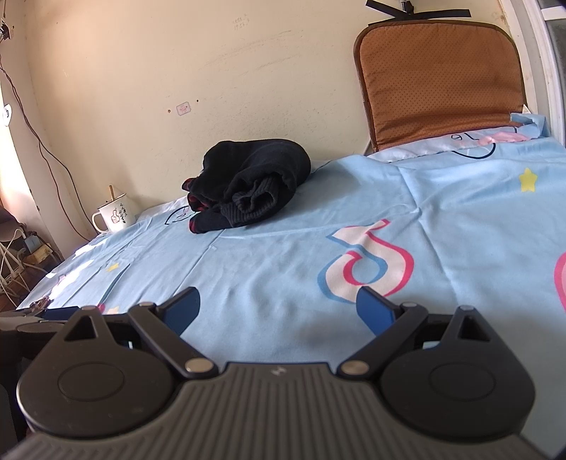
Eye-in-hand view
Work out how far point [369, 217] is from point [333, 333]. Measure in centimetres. 14.0cm.
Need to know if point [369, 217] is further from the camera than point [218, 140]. No.
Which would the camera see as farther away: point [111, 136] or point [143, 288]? Point [111, 136].
